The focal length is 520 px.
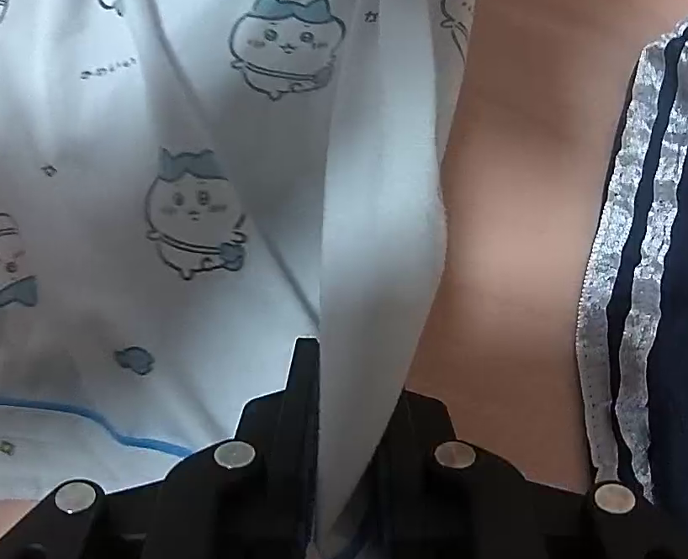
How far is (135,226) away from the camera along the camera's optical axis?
140 millimetres

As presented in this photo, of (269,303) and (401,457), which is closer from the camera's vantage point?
(401,457)

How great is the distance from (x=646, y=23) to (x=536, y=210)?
89 millimetres

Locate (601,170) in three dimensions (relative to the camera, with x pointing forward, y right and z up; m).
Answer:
(0.153, 0.085, 0.034)

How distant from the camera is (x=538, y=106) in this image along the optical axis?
6.12 inches

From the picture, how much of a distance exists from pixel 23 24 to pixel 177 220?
3.96 inches

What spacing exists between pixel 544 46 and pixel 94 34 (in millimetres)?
153

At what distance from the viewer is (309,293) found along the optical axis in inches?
5.20

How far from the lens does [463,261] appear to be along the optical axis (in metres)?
0.155

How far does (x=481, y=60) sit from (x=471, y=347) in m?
0.093

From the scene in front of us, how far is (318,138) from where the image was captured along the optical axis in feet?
0.451

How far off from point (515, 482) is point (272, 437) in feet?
0.133

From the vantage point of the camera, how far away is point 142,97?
14.1 cm

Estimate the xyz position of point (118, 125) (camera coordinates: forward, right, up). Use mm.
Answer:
(140, -68, 44)

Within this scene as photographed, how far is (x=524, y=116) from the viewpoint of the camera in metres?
0.155

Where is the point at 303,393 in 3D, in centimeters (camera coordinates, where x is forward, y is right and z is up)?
(9.8, -0.8, -2.2)

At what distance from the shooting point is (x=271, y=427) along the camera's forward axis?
0.089 metres

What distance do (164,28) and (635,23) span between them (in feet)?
0.548

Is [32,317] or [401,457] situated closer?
[401,457]

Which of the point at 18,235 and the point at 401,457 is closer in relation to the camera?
the point at 401,457

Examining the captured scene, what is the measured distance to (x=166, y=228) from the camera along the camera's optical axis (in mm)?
140
